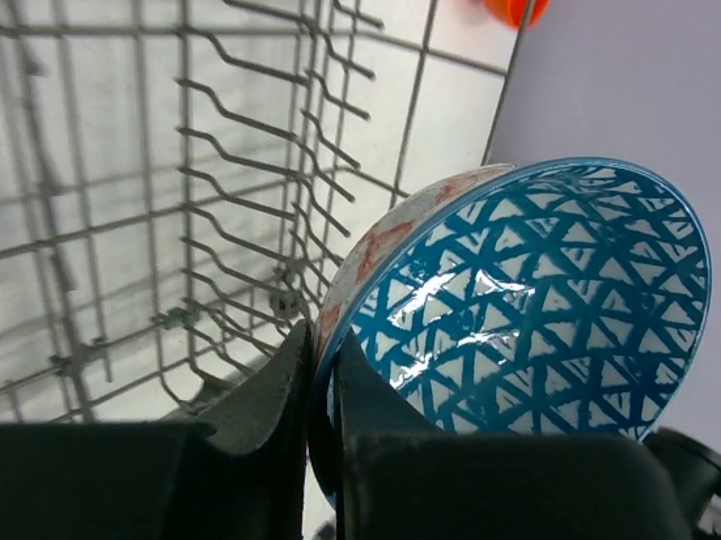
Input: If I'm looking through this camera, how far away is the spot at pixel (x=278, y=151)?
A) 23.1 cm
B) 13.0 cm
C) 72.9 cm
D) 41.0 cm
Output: D) 41.0 cm
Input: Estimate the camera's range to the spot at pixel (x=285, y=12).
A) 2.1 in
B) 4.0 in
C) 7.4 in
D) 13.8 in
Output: D) 13.8 in
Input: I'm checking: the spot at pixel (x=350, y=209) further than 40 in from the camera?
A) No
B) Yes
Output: A) No
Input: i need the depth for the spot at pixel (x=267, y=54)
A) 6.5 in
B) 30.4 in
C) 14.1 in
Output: C) 14.1 in
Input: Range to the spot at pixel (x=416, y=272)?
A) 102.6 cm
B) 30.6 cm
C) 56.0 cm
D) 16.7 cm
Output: D) 16.7 cm
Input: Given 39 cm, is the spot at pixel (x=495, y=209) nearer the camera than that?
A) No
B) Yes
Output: B) Yes
